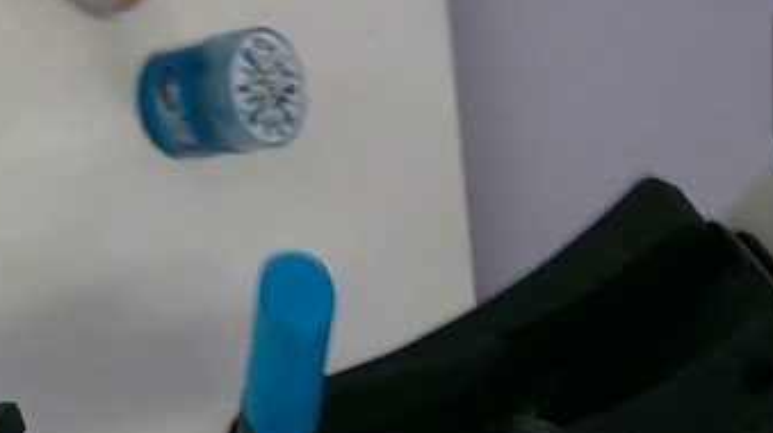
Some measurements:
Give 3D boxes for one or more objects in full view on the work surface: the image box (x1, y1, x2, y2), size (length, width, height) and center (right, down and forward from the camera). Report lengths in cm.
small blue jar: [139, 27, 308, 160], [6.2, 5.7, 7.2], [-9.5, -6.5, 49.6] cm

